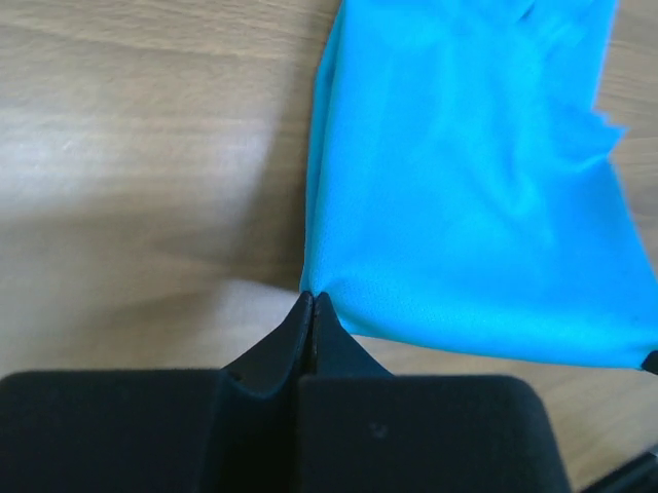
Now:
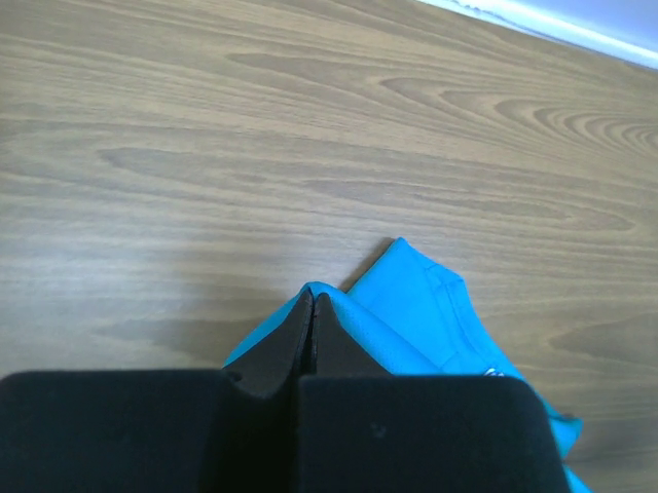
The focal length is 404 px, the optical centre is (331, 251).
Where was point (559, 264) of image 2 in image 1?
out of view
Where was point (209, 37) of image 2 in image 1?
out of view
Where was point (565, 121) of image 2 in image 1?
out of view
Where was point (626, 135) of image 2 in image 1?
out of view
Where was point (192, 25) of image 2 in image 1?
out of view
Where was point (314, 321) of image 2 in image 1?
on the gripper
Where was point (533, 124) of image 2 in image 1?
out of view
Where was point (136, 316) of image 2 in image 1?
out of view
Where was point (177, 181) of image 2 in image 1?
out of view
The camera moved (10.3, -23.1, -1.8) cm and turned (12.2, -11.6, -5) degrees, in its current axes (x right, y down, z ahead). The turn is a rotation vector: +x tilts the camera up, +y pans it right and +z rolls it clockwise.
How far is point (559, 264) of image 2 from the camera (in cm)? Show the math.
In image 1: out of view, so can't triangulate
Estimated depth ≈ 30.2 cm
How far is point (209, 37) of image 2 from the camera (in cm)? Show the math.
In image 1: out of view, so can't triangulate
Estimated depth ≈ 23.4 cm
